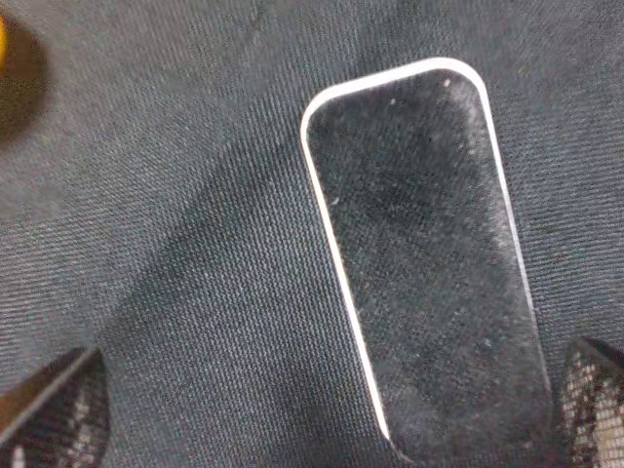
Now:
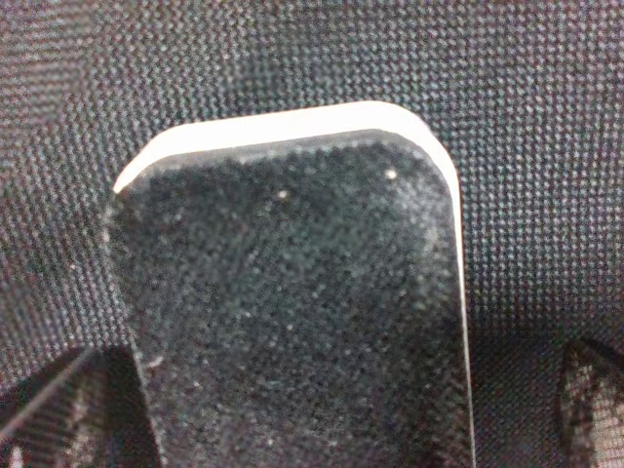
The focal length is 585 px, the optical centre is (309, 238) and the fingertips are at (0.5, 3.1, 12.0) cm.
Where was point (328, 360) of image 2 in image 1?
[426, 190]
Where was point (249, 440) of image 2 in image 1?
[387, 242]
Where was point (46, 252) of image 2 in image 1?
[256, 175]
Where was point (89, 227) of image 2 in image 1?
[279, 158]
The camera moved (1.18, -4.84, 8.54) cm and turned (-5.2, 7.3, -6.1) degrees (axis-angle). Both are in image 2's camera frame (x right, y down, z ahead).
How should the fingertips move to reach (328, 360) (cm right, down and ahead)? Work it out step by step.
Match in image 1: (426, 190)
Lens distortion: small
With the camera's turn undone = (426, 190) rotated by (5.2, -7.3, 6.1) degrees = (358, 146)
Disparity in y = 146 - 360 = -214 px
Pixels from centre = 146 - 238 = -92 px
Depth = (focal length * move down - pixels from centre * move ahead) / disparity = (585 * (-4.84) - (-92) * 8.54) / (-214) = (-2831.4 - (-785.68)) / (-214) = -2045.72 / (-214) = 9.6 cm
Right of the camera = (x - centre x) * depth / focal length = (328 - 309) * 9.6 / 585 = 0.3 cm
Down from the camera = (y - centre y) * depth / focal length = (360 - 238) * 9.6 / 585 = 2.0 cm
Offset = (right, down, depth) - fingertips = (0.3, 2.0, 9.6) - (0.5, 3.1, 12.0) = (-0.2, -1.1, -2.4) cm
Between the fingers? no
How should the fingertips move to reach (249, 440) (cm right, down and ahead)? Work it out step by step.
Match in image 1: (387, 242)
Lens distortion: small
With the camera's turn undone = (387, 242) rotated by (5.2, -7.3, 6.1) degrees = (314, 193)
Disparity in y = 193 - 440 = -247 px
Pixels from centre = 193 - 238 = -45 px
Depth = (focal length * move down - pixels from centre * move ahead) / disparity = (585 * (-4.84) - (-45) * 8.54) / (-247) = (-2831.4 - (-384.3)) / (-247) = -2447.1 / (-247) = 9.9 cm
Right of the camera = (x - centre x) * depth / focal length = (249 - 309) * 9.9 / 585 = -1.0 cm
Down from the camera = (y - centre y) * depth / focal length = (440 - 238) * 9.9 / 585 = 3.4 cm
Offset = (right, down, depth) - fingertips = (-1.0, 3.4, 9.9) - (0.5, 3.1, 12.0) = (-1.5, 0.3, -2.1) cm
Between the fingers? yes
